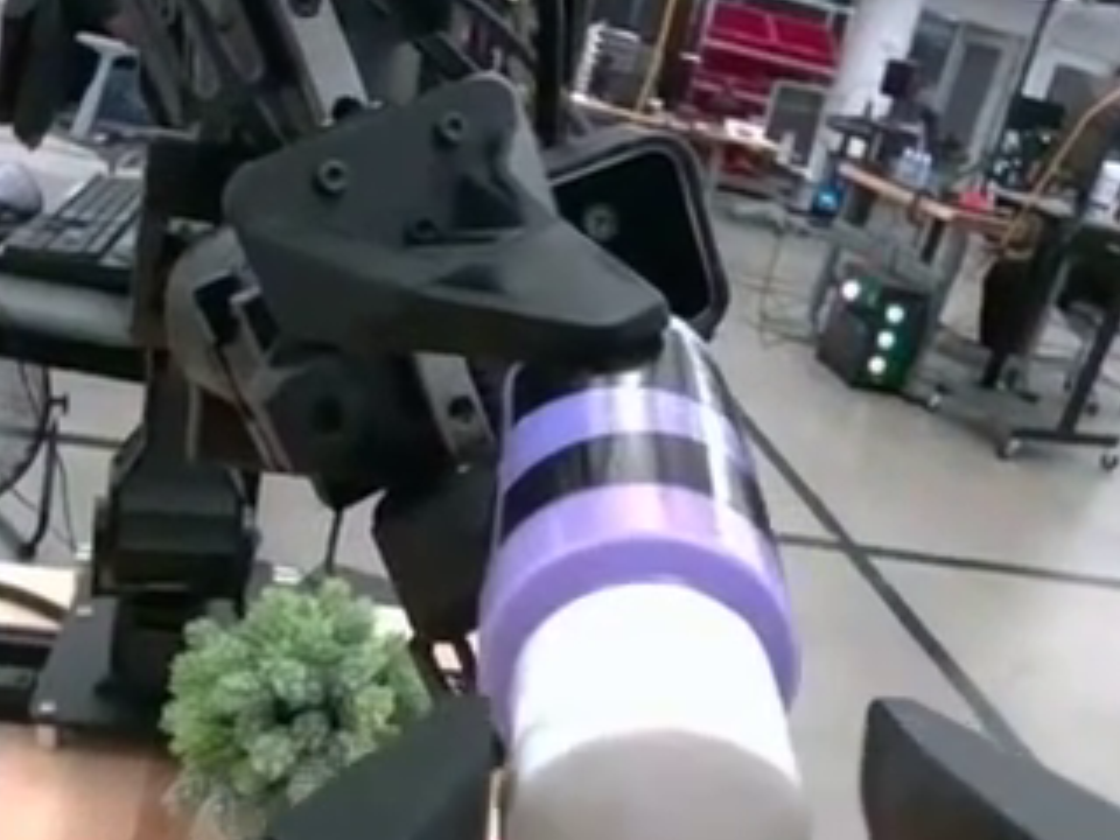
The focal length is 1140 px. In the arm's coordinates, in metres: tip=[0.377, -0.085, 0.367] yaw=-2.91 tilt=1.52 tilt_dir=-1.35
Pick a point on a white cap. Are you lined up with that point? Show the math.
White cap: at (656, 806)
Spot straight below the gripper: (687, 742)
Offset right in the image ~ -0.004 m
Offset up in the image ~ -0.013 m
Image right, in the arm's axes = (cos(yaw), sin(yaw)) = (cos(-2.91), sin(-2.91)) = (-0.973, -0.230)
Image up, in the arm's axes = (-sin(yaw), cos(yaw)) = (0.230, -0.973)
Move = offset right * image right + offset up * image up = -0.004 * (-0.973, -0.230) + (-0.013) * (0.230, -0.973) = (0.001, 0.014) m
Goal = tip + move = (0.377, -0.085) + (0.001, 0.014) = (0.378, -0.071) m
Length of the move = sqrt(0.001**2 + 0.014**2) = 0.014 m
Lined up (within 0.02 m)? 0.014 < 0.02, so yes
